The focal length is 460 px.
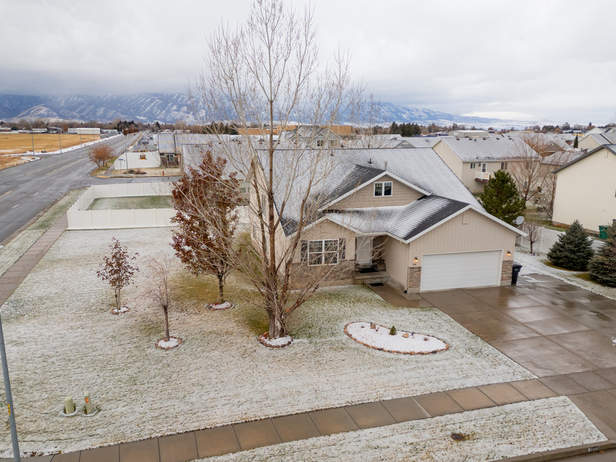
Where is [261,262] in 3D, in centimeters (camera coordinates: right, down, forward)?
(-187, 127, 1817)

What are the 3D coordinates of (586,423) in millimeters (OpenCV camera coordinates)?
(7101, 4911, 11567)

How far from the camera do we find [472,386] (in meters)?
13.2

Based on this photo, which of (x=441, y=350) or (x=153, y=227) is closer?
(x=441, y=350)

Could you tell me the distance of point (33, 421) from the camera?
450 inches

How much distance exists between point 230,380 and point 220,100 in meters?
8.70

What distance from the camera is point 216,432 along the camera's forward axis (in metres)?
11.1

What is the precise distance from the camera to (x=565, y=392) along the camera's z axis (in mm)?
12971

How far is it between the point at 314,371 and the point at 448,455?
4934mm

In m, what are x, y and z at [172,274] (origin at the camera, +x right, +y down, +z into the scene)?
(-7.08, 2.29, 23.62)

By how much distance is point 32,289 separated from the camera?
20.9 m

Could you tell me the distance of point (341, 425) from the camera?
37.2ft

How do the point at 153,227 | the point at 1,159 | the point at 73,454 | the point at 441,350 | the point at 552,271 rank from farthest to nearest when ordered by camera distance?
the point at 1,159, the point at 153,227, the point at 552,271, the point at 441,350, the point at 73,454

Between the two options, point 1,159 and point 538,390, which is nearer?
point 538,390

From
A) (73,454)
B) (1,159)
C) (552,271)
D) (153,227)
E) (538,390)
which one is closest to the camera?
(73,454)

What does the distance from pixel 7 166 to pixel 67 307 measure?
6575cm

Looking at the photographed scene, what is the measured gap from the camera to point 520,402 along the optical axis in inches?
491

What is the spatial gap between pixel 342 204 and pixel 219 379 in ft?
37.7

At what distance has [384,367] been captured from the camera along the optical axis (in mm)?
14382

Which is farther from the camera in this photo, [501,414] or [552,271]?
[552,271]

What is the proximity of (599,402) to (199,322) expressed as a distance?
13.4 meters

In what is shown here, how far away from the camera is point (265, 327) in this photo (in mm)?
17524

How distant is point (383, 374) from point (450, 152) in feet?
143
